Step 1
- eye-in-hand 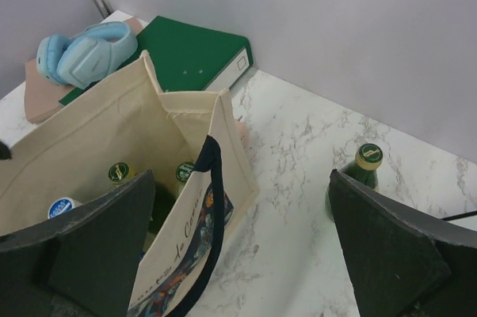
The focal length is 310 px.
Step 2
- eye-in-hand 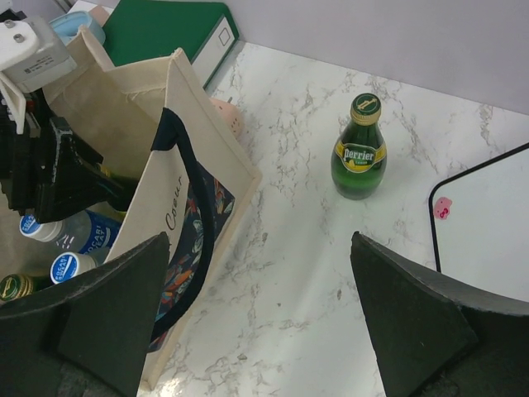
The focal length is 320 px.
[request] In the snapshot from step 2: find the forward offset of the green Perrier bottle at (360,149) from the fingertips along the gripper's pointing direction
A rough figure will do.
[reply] roughly 7 inches
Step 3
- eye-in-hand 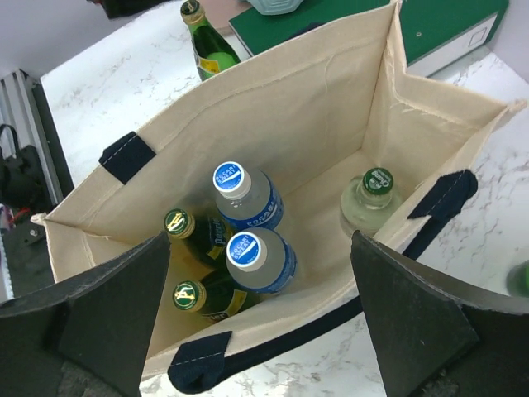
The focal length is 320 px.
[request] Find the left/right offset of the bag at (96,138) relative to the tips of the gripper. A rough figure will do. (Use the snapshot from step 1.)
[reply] left: 7 inches
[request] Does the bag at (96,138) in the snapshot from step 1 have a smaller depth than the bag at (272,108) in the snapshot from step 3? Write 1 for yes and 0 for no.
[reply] 0
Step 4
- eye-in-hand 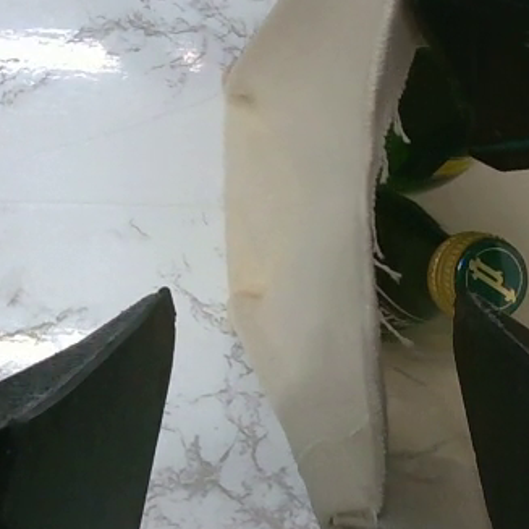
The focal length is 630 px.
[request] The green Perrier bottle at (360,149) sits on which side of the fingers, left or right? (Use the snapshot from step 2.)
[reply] right
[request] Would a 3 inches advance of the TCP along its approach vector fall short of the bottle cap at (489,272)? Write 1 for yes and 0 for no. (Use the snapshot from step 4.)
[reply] 0
